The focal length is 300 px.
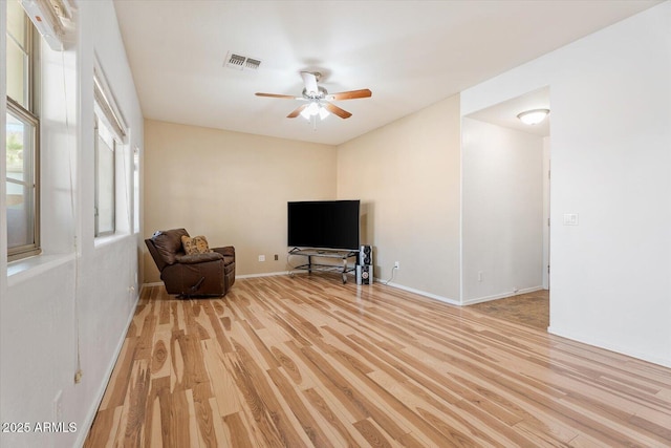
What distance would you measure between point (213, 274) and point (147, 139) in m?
2.62

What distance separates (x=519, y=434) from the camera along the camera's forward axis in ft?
5.03

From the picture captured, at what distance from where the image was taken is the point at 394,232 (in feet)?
16.3

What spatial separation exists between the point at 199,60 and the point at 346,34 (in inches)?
60.2

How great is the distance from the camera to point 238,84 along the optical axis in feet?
11.7

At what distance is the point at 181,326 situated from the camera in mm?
3051

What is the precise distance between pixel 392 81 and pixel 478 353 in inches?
116

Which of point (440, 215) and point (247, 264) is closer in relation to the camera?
point (440, 215)

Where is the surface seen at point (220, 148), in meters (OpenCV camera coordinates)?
(-2.06, -1.35, 5.40)

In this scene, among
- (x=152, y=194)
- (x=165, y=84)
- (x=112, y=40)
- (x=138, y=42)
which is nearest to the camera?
(x=112, y=40)

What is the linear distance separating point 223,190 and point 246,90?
2.20m

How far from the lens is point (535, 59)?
3043 mm

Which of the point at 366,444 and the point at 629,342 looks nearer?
the point at 366,444

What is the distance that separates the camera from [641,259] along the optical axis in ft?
7.79

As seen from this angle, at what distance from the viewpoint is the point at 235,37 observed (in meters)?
2.66

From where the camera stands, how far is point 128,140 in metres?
3.17

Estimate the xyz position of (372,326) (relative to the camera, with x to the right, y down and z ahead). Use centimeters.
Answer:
(38, 105, 307)

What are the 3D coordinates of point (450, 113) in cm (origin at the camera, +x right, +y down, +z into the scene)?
(152, -145, 398)

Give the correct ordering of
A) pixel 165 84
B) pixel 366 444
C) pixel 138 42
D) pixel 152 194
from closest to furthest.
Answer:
pixel 366 444 → pixel 138 42 → pixel 165 84 → pixel 152 194

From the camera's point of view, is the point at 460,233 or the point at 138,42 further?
the point at 460,233

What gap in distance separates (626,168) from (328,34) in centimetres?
271

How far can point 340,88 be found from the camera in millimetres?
3674

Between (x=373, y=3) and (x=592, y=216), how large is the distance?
2563 mm
